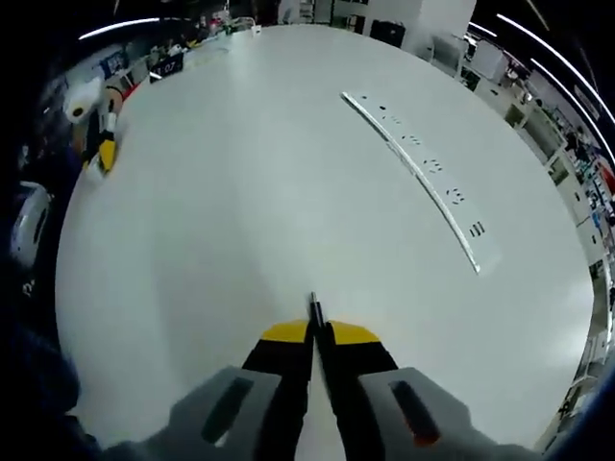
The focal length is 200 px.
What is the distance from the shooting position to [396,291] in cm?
13.5

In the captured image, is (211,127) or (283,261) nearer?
(283,261)

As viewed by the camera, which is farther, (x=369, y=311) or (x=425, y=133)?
(x=425, y=133)

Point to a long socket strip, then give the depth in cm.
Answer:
(423, 173), 19.0 cm

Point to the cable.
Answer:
(312, 309)

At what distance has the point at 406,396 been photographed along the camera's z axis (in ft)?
0.141

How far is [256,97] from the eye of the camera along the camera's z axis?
24.5 cm

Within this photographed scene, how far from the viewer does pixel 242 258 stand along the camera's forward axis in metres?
0.139

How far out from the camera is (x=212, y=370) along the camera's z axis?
102 millimetres

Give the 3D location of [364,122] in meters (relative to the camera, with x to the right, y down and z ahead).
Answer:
(0.058, -0.141, 0.224)

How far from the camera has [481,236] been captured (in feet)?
0.527

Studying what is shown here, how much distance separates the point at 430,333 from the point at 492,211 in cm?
17.3

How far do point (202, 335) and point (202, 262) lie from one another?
2.17 inches

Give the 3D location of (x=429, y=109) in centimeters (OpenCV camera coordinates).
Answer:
(19.8, -22.4, 27.3)

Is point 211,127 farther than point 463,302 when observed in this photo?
Yes

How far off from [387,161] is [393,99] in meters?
0.177

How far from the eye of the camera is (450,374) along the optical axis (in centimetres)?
10.5

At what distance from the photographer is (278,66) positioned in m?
0.320

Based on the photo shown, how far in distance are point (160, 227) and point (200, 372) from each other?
0.423 feet
